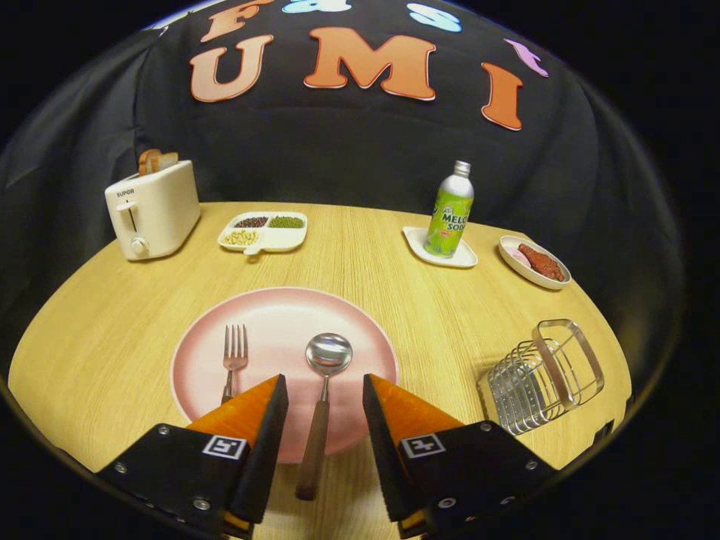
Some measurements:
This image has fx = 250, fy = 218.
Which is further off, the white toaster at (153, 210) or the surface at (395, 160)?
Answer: I think the surface at (395, 160).
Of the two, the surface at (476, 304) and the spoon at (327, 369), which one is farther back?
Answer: My answer is the surface at (476, 304).
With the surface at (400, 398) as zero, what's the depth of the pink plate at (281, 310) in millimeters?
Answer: Roughly 155 millimetres farther from the camera.
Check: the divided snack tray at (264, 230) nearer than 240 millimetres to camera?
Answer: no
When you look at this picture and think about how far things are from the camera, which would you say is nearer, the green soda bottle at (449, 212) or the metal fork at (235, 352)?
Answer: The metal fork is in front.
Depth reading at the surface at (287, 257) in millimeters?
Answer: The depth is 379 millimetres.
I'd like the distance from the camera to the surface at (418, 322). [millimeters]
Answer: Its depth is about 286 millimetres.
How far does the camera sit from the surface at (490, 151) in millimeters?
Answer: Roughly 571 millimetres from the viewpoint.
